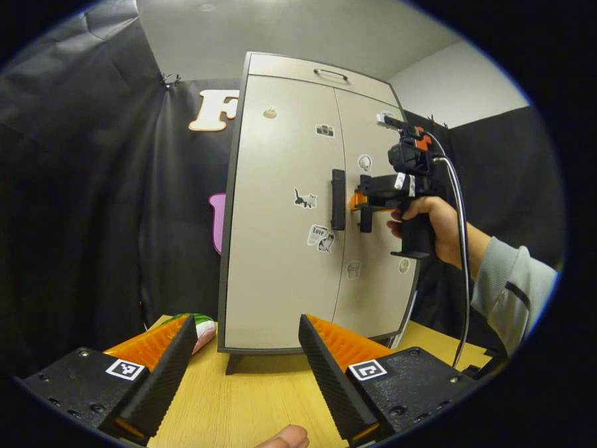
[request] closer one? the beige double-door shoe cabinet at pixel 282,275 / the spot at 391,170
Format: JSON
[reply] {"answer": "beige double-door shoe cabinet at pixel 282,275"}
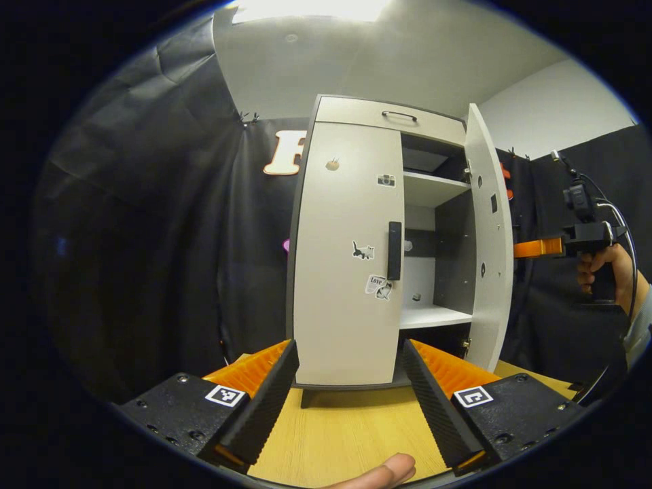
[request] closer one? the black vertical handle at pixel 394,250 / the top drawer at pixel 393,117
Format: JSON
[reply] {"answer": "black vertical handle"}
